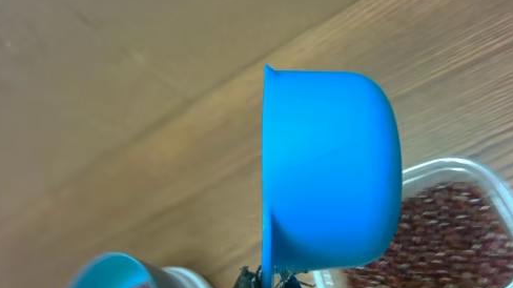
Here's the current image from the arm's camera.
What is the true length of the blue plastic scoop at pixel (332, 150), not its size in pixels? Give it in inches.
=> Roughly 2.8in.
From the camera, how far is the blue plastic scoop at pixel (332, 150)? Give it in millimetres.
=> Roughly 107mm.
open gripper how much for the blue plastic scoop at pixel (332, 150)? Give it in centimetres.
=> I'd estimate 4.6cm.
